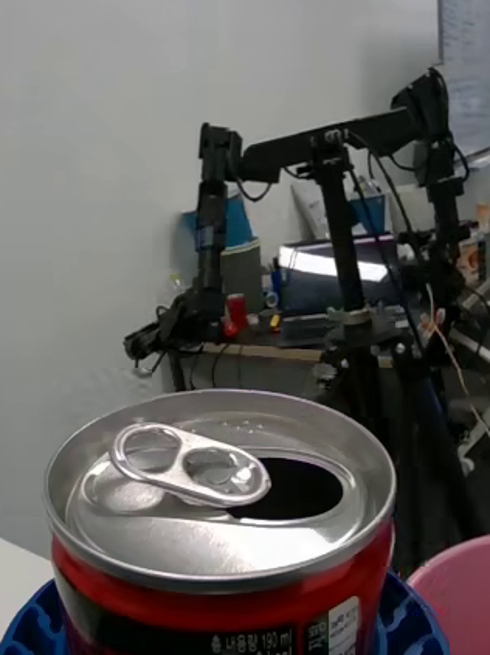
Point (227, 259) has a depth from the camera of 6.3 feet.
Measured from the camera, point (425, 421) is 2.9 feet away.
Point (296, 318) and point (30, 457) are 2.8 feet apart.
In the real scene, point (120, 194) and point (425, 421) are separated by 4.0 feet, point to point.
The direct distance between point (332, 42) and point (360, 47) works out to 0.9 feet.
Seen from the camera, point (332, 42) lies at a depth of 9.0 feet.
